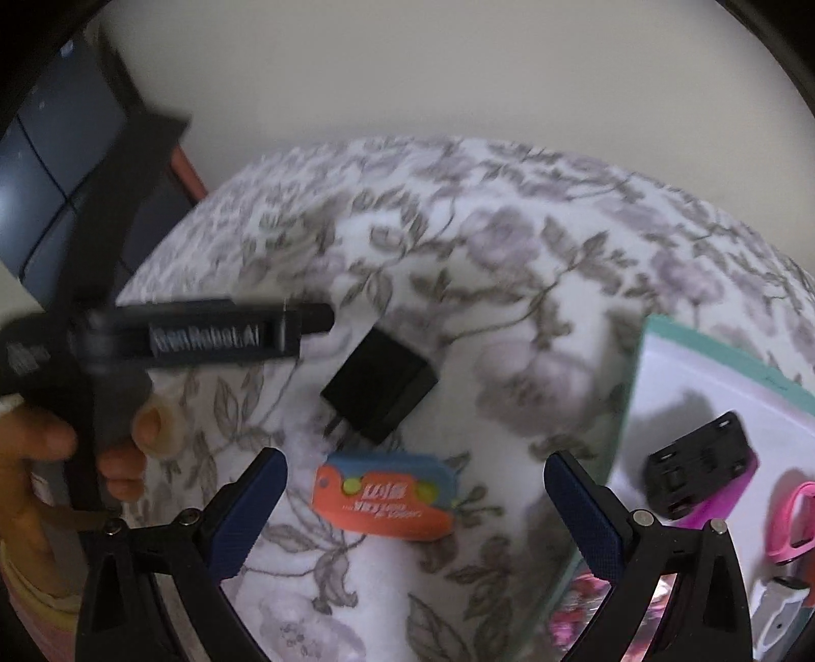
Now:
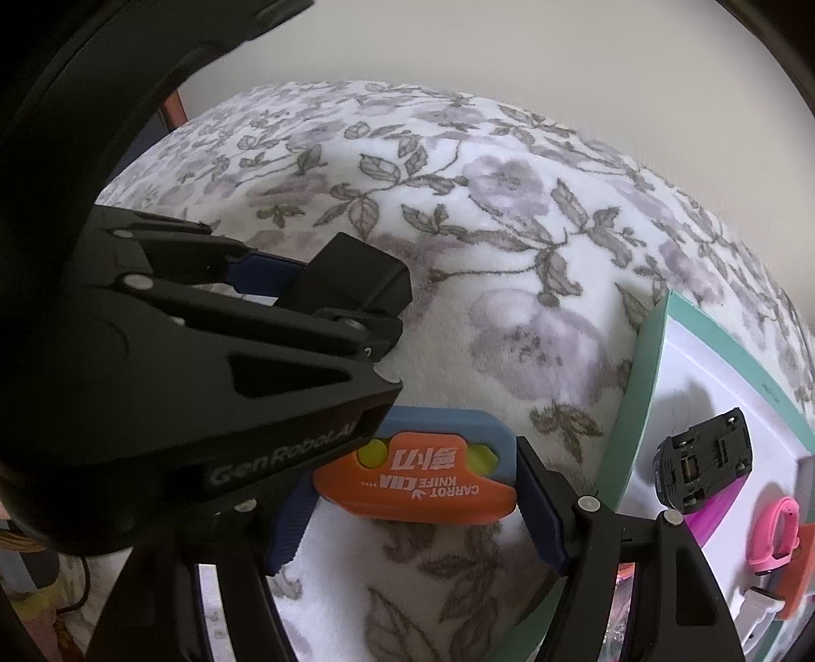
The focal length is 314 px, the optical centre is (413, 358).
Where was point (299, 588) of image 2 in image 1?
[355, 598]
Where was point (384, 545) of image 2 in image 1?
[419, 560]
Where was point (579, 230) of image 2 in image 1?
[569, 267]
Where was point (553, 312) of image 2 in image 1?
[547, 355]
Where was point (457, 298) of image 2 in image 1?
[463, 358]
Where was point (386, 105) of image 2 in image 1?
[385, 166]
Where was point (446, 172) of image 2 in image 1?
[445, 234]
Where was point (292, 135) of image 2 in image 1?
[307, 211]
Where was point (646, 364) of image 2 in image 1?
[628, 390]
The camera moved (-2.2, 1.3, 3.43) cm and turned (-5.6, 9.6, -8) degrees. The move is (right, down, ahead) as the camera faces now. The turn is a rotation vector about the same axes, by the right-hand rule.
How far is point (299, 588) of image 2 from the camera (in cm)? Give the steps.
Same point in image 1: (355, 598)
Lens distortion: too large to triangulate
Depth by eye ≈ 9.7 cm
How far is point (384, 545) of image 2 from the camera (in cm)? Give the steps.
Same point in image 1: (419, 560)
Lens distortion: too large to triangulate
Depth by eye ≈ 10.6 cm
